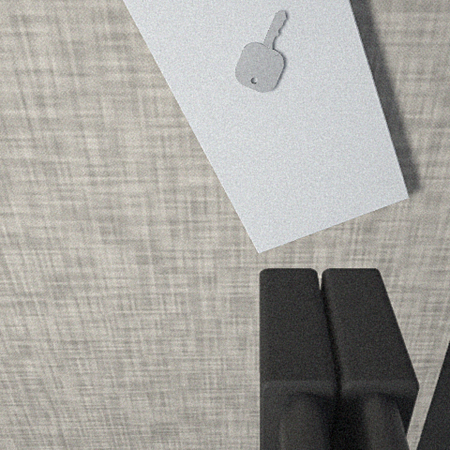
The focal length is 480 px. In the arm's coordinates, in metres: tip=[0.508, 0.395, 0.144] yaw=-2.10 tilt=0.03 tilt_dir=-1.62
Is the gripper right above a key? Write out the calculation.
Key: pixel (262, 60)
Going straight down, the gripper lands at: (266, 48)
Offset right in the image: about -0.003 m
Offset up in the image: about -0.007 m
Image right, in the arm's axes = (cos(yaw), sin(yaw)) = (cos(-2.10), sin(-2.10)) = (-0.505, -0.863)
Image up, in the arm's axes = (-sin(yaw), cos(yaw)) = (0.863, -0.505)
Move = offset right * image right + offset up * image up = -0.003 * (-0.505, -0.863) + (-0.007) * (0.863, -0.505) = (-0.005, 0.006) m
Goal = tip + move = (0.508, 0.395) + (-0.005, 0.006) = (0.503, 0.401) m
Length of the move = sqrt((-0.005)^2 + 0.006^2) = 0.008 m
Lined up (within 0.02 m)? 0.008 < 0.02, so yes
